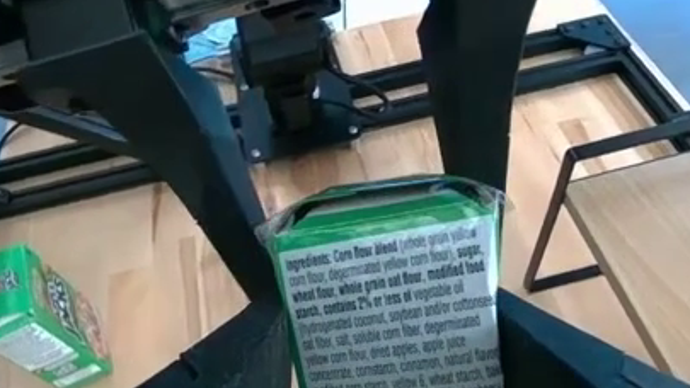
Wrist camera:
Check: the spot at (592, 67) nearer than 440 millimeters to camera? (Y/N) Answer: N
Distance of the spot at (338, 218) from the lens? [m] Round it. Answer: 0.10 meters from the camera.
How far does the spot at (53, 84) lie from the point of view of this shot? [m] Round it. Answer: Around 0.11 meters.
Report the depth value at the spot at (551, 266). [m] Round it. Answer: Roughly 0.50 meters.
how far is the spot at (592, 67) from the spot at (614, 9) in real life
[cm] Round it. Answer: approx 170 centimeters
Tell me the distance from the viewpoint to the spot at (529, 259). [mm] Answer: 503 millimeters.
